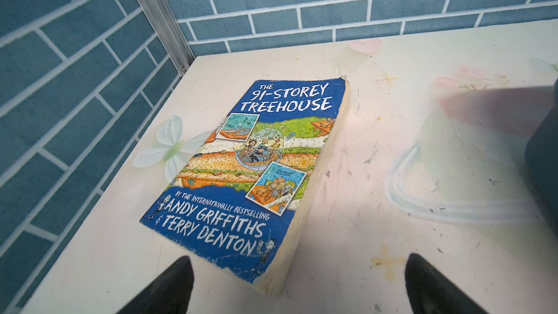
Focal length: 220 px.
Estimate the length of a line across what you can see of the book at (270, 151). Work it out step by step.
True size ≈ 19.2 cm
Edges: (207, 260), (311, 81)
Size in pixels = √((311 - 207)² + (260 - 81)²) = 207 px
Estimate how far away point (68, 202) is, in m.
0.263
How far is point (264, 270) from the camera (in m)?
0.135
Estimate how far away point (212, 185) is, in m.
0.194
